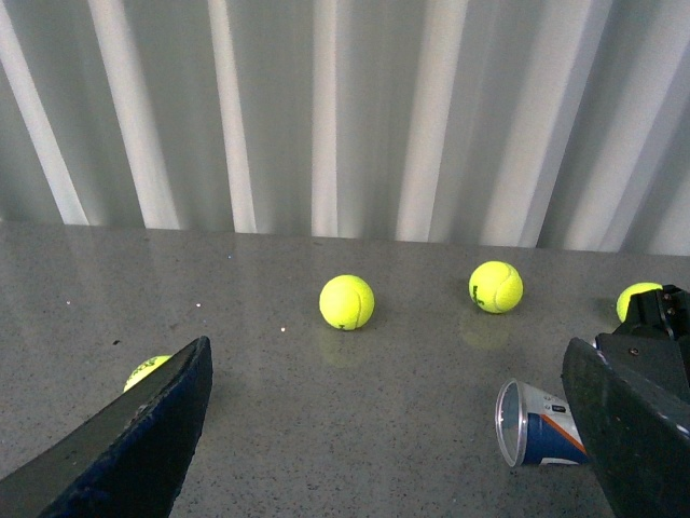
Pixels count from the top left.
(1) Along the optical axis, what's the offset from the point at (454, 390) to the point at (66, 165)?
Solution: The point at (66, 165) is 21.5 cm farther back.
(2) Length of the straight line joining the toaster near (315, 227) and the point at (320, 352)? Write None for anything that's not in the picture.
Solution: None
